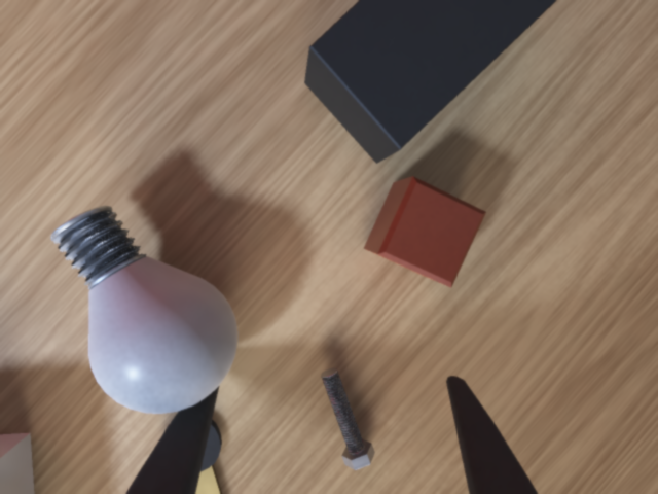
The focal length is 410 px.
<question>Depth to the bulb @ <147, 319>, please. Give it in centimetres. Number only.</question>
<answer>9.7</answer>
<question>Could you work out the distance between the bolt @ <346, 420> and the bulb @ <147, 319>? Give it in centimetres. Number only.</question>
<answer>7.2</answer>
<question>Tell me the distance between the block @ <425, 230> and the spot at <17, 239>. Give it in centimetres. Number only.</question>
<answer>12.2</answer>
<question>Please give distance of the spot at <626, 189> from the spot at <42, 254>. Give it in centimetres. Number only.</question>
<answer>19.6</answer>
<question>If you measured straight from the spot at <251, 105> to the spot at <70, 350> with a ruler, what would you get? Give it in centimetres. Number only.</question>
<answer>9.6</answer>
